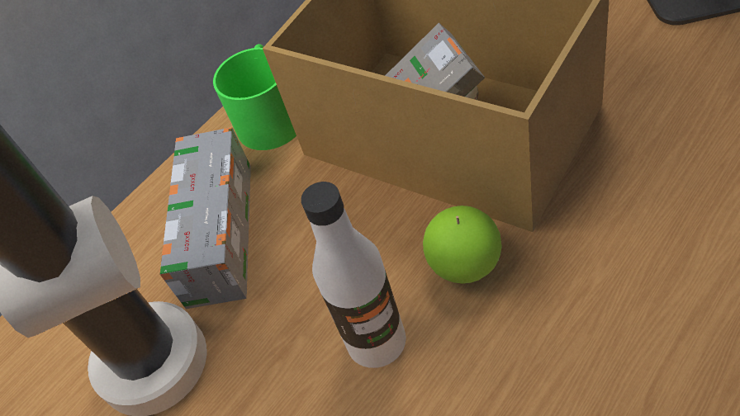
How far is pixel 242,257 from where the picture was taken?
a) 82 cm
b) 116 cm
a
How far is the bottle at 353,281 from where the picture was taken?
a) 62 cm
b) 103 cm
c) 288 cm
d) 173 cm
a
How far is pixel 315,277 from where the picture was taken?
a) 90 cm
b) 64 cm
b
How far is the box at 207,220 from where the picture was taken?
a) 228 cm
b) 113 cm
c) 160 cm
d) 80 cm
d
